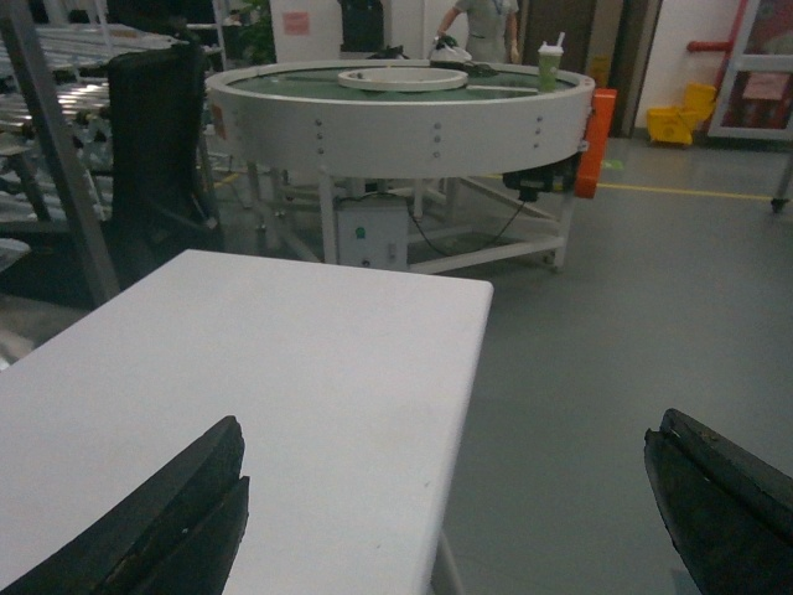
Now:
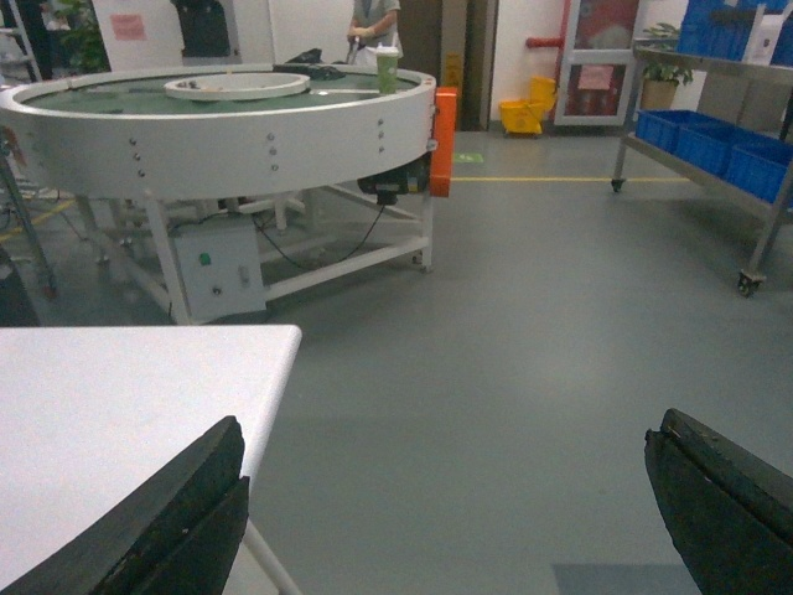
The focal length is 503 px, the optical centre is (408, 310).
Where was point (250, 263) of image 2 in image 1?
[399, 241]
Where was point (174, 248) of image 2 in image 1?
[336, 220]
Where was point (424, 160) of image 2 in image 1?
[573, 160]
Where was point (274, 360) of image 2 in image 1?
[474, 306]
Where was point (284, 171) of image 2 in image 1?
[444, 158]
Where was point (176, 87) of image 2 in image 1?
[348, 77]
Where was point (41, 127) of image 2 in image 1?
[245, 106]
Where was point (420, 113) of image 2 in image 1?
[577, 113]
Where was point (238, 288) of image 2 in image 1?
[385, 262]
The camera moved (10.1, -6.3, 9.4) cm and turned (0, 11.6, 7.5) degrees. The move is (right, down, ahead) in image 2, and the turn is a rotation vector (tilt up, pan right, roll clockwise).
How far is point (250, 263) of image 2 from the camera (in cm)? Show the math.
In image 1: (399, 241)
Lens distortion: small
With the camera's turn undone = (399, 241) rotated by (0, -11.6, -7.5) degrees = (286, 248)
Shift in x = 286 - 250 = 36 px
Pixels from centre = 286 - 408 = -122 px
Depth = (focal length · move right - pixels from centre · move ahead) / shift = (503 · 10.1 - (-122) · 9.4) / 36 = (5080.3 - (-1146.8)) / 36 = 6227.1 / 36 = 173.0 cm
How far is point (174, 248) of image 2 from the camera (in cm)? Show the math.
In image 1: (336, 220)
Lens distortion: small
With the camera's turn undone = (336, 220) rotated by (0, -11.6, -7.5) degrees = (216, 233)
Shift in x = 216 - 174 = 42 px
Pixels from centre = 216 - 408 = -192 px
Depth = (focal length · move right - pixels from centre · move ahead) / shift = (503 · 10.1 - (-192) · 9.4) / 42 = (5080.3 - (-1804.8)) / 42 = 6885.1 / 42 = 163.9 cm
